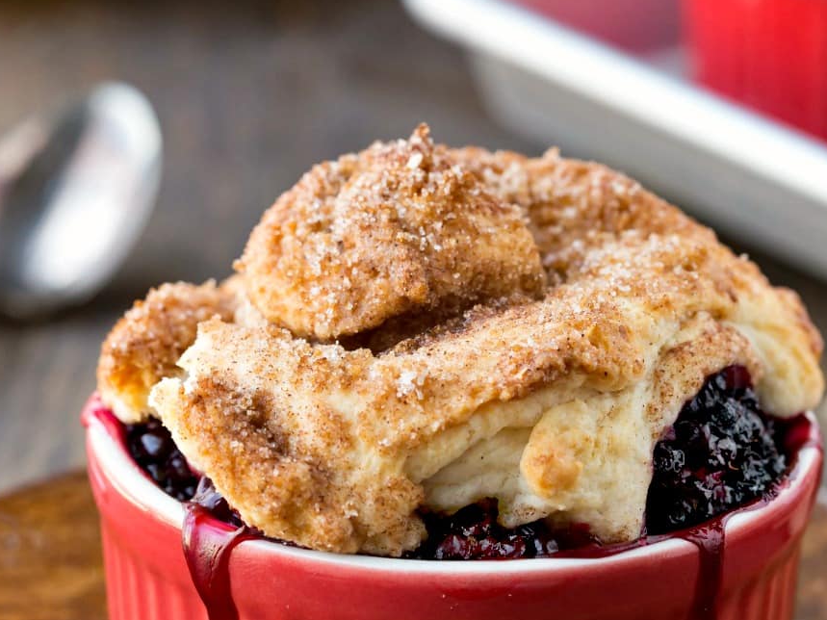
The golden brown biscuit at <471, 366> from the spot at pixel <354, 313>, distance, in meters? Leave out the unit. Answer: 0.021
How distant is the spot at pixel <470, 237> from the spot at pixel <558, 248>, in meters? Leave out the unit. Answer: 0.019
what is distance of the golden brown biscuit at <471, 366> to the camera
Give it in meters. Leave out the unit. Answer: 0.394
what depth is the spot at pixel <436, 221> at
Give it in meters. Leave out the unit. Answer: 0.414
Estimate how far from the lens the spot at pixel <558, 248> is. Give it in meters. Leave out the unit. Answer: 0.427
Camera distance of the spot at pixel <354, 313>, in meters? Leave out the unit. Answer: 0.406
